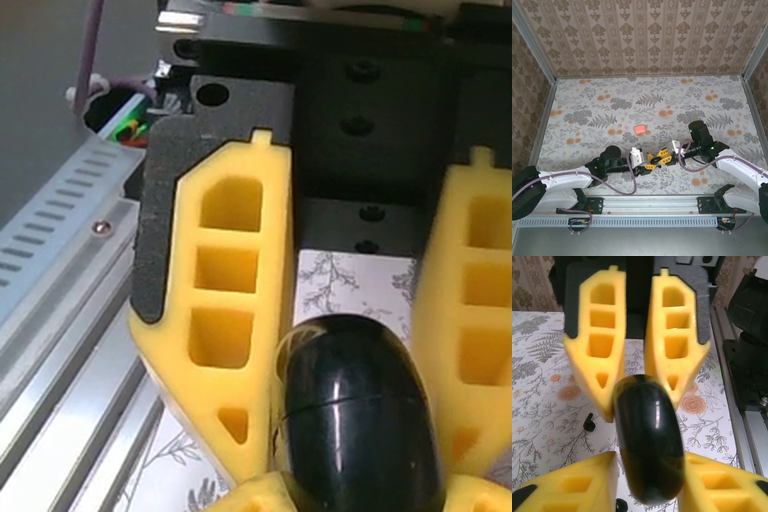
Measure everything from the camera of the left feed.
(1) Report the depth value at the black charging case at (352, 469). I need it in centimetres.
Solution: Looking through the camera, the black charging case at (352, 469) is about 8.2 centimetres away.
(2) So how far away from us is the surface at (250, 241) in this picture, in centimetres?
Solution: The surface at (250, 241) is at a depth of 11.9 centimetres.
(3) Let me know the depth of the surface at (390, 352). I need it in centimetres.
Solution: From the viewpoint of this photo, the surface at (390, 352) is 9.3 centimetres away.
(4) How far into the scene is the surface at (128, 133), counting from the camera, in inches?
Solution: The camera is separated from the surface at (128, 133) by 18.2 inches.
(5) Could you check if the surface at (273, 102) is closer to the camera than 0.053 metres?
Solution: Nope.
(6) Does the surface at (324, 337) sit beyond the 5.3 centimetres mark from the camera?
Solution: Yep.
